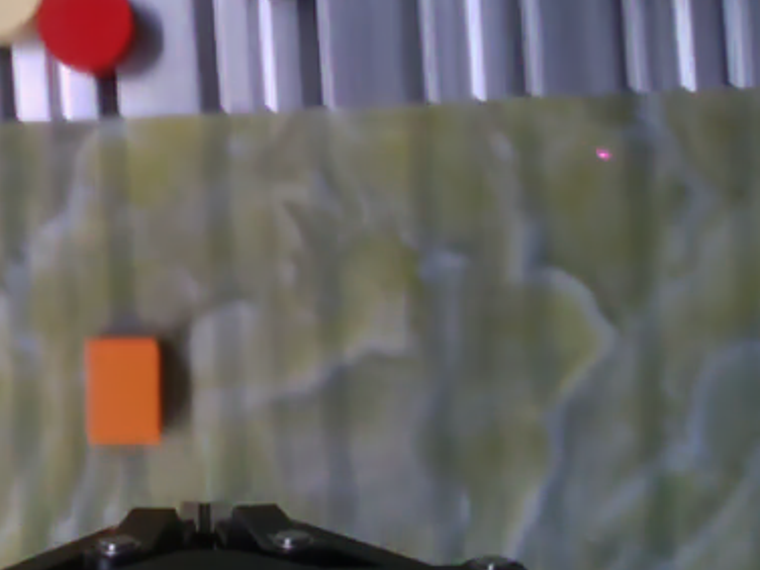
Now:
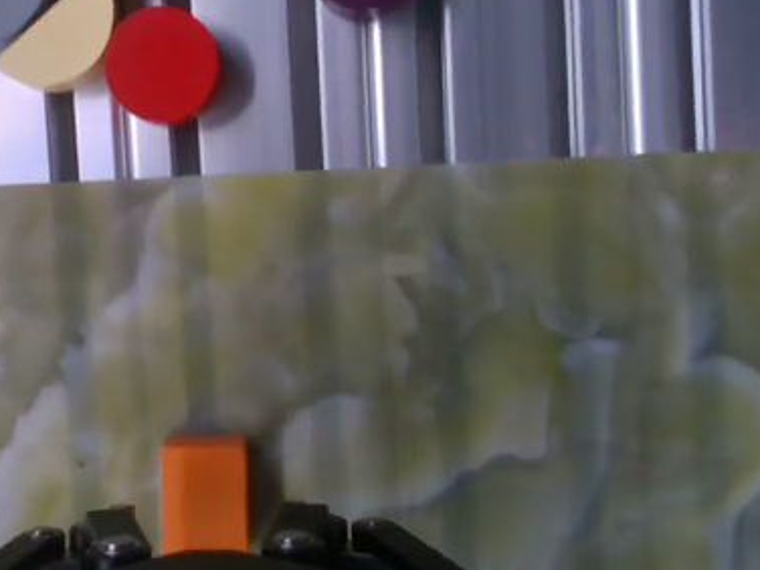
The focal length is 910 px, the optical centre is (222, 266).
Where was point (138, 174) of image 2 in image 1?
[69, 116]
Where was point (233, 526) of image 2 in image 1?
[148, 410]
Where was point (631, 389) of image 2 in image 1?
[476, 295]
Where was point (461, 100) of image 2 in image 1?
[337, 55]
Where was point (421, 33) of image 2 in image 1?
[301, 2]
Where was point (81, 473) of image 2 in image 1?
[21, 369]
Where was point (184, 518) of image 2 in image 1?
[107, 404]
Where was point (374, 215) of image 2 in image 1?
[265, 150]
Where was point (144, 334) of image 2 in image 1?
[73, 251]
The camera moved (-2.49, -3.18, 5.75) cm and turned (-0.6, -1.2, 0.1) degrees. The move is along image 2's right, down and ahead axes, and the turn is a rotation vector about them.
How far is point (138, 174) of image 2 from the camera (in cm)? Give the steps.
Same point in image 1: (69, 116)
Lens distortion: small
Without the rotation = (69, 116) rotated by (0.6, 1.2, -0.1) degrees = (88, 107)
Disparity in y = 107 - 174 = -67 px
Pixels from centre = 107 - 266 = -159 px
Depth = (focal length * move down - pixels from centre * move ahead) / disparity = (910 * (-3.18) - (-159) * 5.75) / (-67) = (-2893.8 - (-914.25)) / (-67) = -1979.55 / (-67) = 29.5 cm
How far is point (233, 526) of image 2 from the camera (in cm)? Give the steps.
Same point in image 1: (148, 410)
Lens distortion: small
Without the rotation = (148, 410) rotated by (0.6, 1.2, -0.1) degrees = (168, 400)
Disparity in y = 400 - 526 = -126 px
Pixels from centre = 400 - 266 = 134 px
Depth = (focal length * move down - pixels from centre * move ahead) / disparity = (910 * (-3.18) - 134 * 5.75) / (-126) = (-2893.8 - 770.5) / (-126) = -3664.3 / (-126) = 29.1 cm
